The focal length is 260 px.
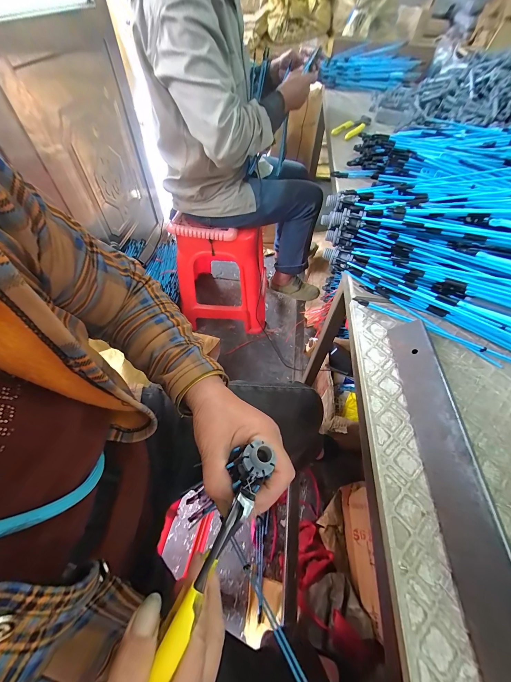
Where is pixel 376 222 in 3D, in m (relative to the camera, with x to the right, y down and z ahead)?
(0.138, -0.135, 0.302)

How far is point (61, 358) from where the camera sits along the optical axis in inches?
6.32

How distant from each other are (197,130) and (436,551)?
80.4 cm

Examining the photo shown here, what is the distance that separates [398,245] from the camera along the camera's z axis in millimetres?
306

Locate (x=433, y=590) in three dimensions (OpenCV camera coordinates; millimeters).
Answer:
(120, 168, 178)

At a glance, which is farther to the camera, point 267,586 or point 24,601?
point 267,586

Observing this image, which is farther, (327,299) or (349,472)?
(327,299)

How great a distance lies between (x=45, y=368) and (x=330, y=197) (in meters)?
0.36

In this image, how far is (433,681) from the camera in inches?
6.09

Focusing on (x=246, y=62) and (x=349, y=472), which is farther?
(x=349, y=472)

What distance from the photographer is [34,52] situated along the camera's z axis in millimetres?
1004

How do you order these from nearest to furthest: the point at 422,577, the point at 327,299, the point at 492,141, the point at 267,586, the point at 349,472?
the point at 422,577
the point at 492,141
the point at 267,586
the point at 349,472
the point at 327,299

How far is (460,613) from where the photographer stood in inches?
6.76

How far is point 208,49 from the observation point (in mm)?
518

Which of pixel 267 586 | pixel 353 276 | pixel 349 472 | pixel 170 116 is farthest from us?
pixel 349 472

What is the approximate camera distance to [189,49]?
50.2 cm

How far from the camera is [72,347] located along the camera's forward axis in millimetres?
158

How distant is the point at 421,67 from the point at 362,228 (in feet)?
3.38

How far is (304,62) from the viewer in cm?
70.4

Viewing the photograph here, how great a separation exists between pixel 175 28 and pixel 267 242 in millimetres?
1096

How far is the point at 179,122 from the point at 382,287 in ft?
2.16

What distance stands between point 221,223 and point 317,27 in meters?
1.40

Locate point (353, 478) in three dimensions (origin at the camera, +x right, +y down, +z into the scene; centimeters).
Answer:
(32.4, 45.4, 87.2)
